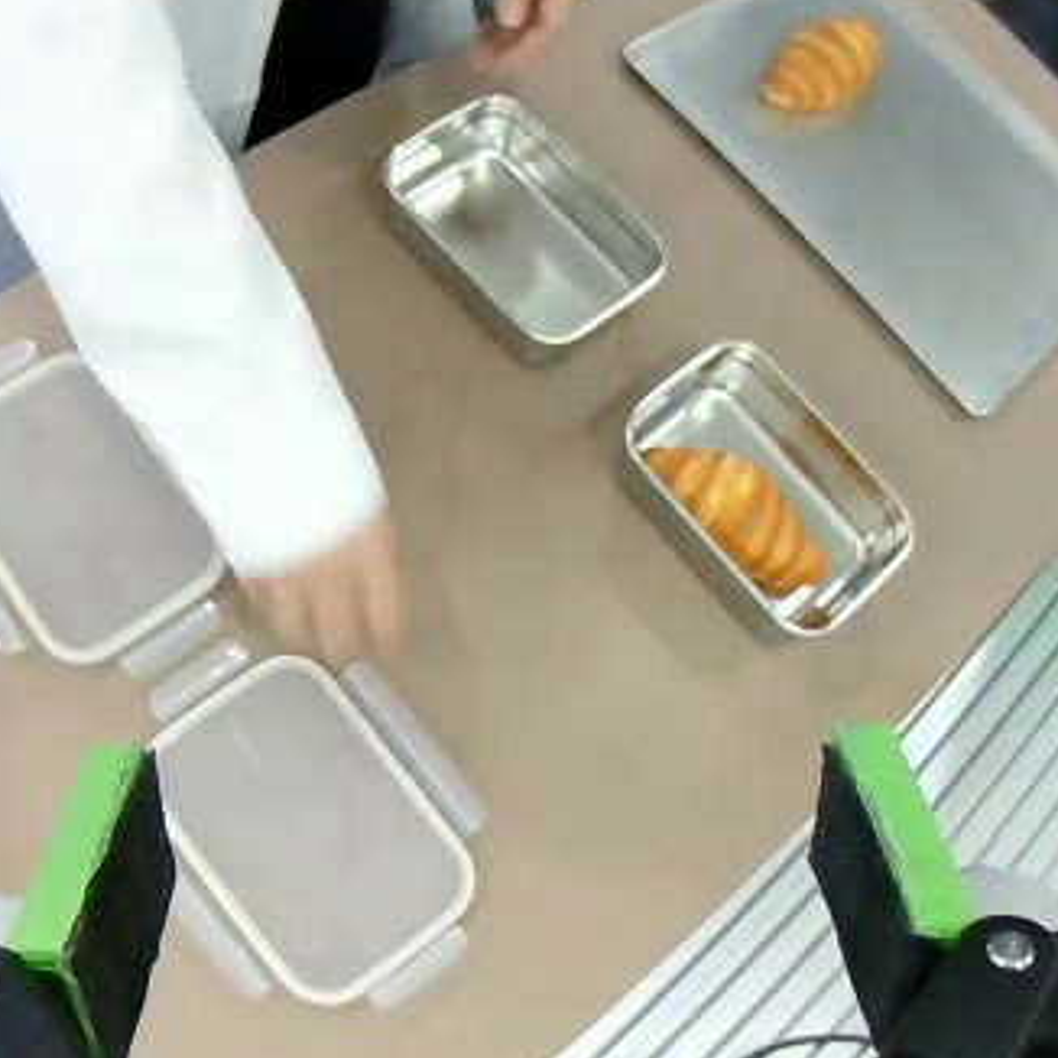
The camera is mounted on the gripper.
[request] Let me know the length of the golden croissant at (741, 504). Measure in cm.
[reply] 11.7 cm
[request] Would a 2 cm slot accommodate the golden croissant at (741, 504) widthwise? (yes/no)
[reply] no
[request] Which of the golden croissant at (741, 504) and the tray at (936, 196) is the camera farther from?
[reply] the tray
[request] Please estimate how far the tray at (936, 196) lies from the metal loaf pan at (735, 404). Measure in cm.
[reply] 30.3 cm
